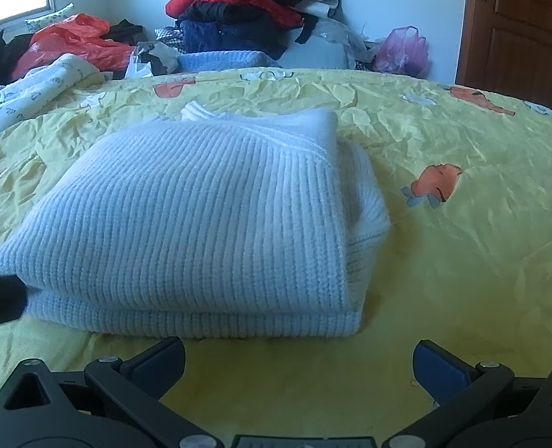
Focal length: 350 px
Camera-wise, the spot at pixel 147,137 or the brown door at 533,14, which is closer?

The spot at pixel 147,137 is nearer the lens.

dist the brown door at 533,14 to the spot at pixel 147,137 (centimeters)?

Somewhere around 248.6 cm.

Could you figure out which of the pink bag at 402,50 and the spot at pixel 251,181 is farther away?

My answer is the pink bag at 402,50.

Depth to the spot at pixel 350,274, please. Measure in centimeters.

Maybe 16.5 cm.

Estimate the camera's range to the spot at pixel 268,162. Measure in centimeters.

Estimated at 21.5 cm.

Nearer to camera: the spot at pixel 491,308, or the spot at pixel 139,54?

That would be the spot at pixel 491,308.

